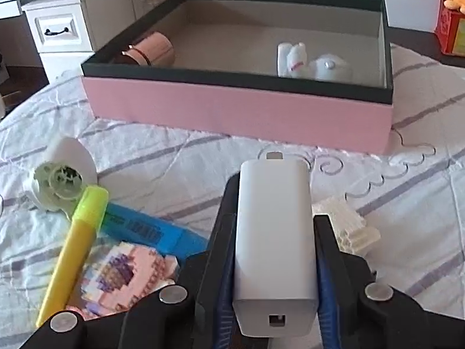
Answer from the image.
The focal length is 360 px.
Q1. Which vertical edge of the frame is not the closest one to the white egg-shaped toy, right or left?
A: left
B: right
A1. B

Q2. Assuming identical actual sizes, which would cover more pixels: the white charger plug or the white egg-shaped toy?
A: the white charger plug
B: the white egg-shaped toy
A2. A

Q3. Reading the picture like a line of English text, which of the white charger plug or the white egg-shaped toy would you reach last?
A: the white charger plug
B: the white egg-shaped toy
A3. A

